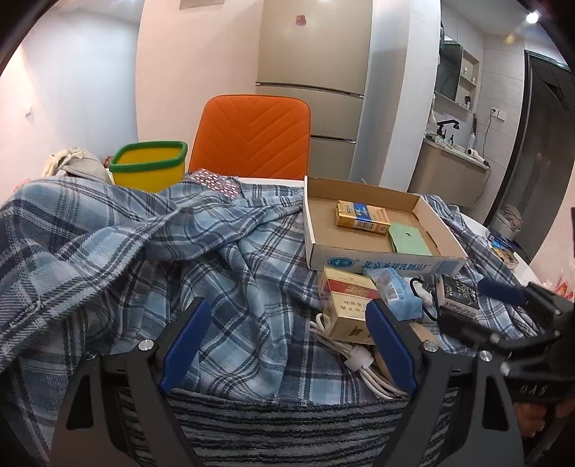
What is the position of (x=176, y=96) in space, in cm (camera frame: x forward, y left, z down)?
(113.6, 75.0, -97.9)

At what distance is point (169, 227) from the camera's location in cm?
17.9

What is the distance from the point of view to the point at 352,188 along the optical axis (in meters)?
0.374

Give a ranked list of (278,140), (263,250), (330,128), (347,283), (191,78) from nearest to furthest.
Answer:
(347,283) → (263,250) → (278,140) → (330,128) → (191,78)

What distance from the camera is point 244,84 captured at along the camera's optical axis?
1163 mm

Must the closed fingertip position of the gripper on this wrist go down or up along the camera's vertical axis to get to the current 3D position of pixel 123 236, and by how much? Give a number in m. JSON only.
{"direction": "up", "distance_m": 0.037}

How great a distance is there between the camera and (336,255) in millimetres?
234

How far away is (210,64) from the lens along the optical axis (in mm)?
1035

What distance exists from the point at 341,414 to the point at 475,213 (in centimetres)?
216.8

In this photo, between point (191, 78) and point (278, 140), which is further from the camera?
point (191, 78)

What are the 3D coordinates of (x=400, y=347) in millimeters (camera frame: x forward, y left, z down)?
(67, -42, 40)

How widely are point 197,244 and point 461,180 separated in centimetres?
177.1

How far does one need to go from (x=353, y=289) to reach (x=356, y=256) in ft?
0.187

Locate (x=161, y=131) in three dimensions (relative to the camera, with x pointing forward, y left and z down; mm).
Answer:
(1277, 910, -786)

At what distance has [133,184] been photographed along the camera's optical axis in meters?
0.276

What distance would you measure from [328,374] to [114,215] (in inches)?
8.04

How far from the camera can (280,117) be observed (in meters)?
0.559

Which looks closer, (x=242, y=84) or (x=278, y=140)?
(x=278, y=140)

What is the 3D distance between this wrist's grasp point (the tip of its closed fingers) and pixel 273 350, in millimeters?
60

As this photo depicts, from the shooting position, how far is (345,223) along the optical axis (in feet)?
1.050

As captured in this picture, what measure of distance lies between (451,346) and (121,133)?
11.503ft

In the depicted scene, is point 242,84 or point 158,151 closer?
point 158,151

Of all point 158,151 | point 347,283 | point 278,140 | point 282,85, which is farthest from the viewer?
point 282,85

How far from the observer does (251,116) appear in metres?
0.569

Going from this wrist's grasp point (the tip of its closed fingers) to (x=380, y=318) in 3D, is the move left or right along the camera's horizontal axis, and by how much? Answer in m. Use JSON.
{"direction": "right", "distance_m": 0.042}

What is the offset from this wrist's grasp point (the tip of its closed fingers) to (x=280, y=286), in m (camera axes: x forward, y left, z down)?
(0.080, 0.006, 0.010)

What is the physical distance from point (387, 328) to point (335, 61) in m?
1.083
